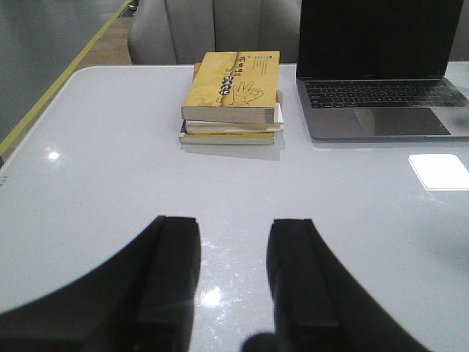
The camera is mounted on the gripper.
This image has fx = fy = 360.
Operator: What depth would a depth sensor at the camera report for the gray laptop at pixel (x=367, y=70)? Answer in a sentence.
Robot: That's 73.2 cm.
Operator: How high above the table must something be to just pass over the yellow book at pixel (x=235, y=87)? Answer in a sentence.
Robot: Its top is 6.9 cm up.
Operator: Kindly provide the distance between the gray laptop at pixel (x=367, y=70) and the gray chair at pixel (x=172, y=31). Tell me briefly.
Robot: About 55.5 cm, straight-line.
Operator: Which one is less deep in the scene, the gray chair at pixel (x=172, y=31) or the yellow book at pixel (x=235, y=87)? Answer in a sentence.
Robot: The yellow book is closer.
